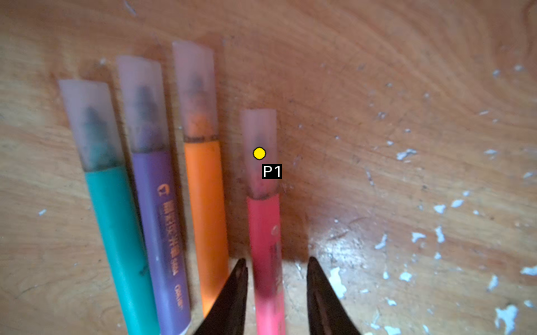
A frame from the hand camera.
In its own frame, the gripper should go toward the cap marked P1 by 0 cm left and 5 cm up.
